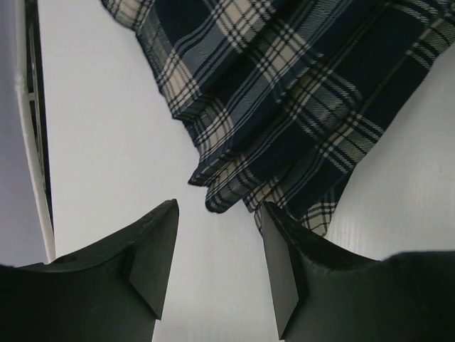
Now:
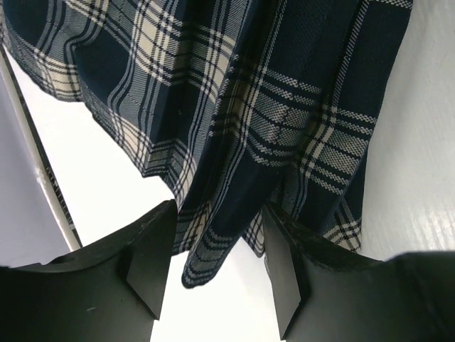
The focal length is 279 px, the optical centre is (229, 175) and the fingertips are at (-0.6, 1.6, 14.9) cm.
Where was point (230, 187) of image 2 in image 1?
[271, 144]
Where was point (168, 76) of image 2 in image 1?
[243, 45]
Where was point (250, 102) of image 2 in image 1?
[309, 90]
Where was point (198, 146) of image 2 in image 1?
[240, 109]
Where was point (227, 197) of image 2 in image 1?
[267, 151]
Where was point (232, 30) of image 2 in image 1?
[304, 32]
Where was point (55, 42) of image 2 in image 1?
out of view
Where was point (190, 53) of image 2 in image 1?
[261, 34]
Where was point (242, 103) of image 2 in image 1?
[299, 88]
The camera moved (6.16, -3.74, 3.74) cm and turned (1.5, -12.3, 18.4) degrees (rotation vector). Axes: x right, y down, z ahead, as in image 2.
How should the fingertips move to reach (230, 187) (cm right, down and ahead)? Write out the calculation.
Match in image 1: (271, 144)
Lens distortion: small
Corrected for the turn = (271, 144) rotated by (-1.5, 12.3, -18.4) degrees = (322, 128)
Parallax in x = 322 − 230 = 92 px
Pixels from centre = 322 − 229 = 93 px
Depth = (focal length × move right − pixels from centre × move ahead) ÷ parallax = (279 × 6.16 − 93 × 3.74) ÷ 92 = (1718.64 − 347.82) ÷ 92 = 1370.82 ÷ 92 = 14.9 cm
Right of the camera = (x − centre x) × depth ÷ focal length = (230 − 229) × 14.9 ÷ 279 = 0.1 cm
Down from the camera = (y − centre y) × depth ÷ focal length = (187 − 175) × 14.9 ÷ 279 = 0.6 cm
From the fingertips = (right, down, depth) − fingertips = (0.1, 0.6, 14.9) − (-0.6, 1.6, 14.9) = (0.7, -1.0, 0.0) cm
Between the fingers? maybe
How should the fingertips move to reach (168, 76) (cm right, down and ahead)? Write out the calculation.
Match in image 1: (243, 45)
Lens distortion: small
Corrected for the turn = (243, 45) rotated by (-1.5, 12.3, -18.4) degrees = (261, 44)
Parallax in x = 261 − 168 = 93 px
Pixels from centre = 261 − 229 = 32 px
Depth = (focal length × move right − pixels from centre × move ahead) ÷ parallax = (279 × 6.16 − 32 × 3.74) ÷ 93 = (1718.64 − 119.68) ÷ 93 = 1598.96 ÷ 93 = 17.2 cm
Right of the camera = (x − centre x) × depth ÷ focal length = (168 − 229) × 17.2 ÷ 279 = -3.8 cm
Down from the camera = (y − centre y) × depth ÷ focal length = (76 − 175) × 17.2 ÷ 279 = -6.1 cm
From the fingertips = (right, down, depth) − fingertips = (-3.8, -6.1, 17.2) − (-0.6, 1.6, 14.9) = (-3.2, -7.7, 2.3) cm
Between the fingers? no
